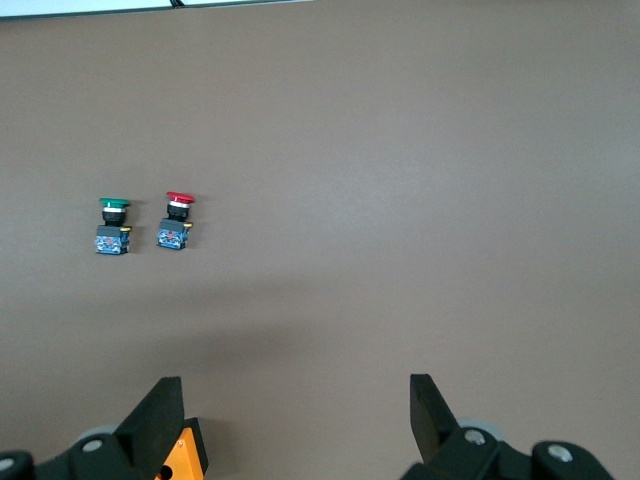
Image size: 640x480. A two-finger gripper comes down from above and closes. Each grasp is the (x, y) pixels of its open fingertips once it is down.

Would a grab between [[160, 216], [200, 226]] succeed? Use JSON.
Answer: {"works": true}

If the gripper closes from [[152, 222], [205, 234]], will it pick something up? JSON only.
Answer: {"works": true}

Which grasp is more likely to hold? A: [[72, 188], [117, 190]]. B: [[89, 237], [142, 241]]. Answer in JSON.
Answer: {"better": "B", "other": "slips"}

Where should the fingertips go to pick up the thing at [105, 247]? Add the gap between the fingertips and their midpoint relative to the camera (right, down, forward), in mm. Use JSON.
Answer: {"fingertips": [[96, 223], [140, 230]], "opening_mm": 63, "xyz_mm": [-293, -21, 553]}

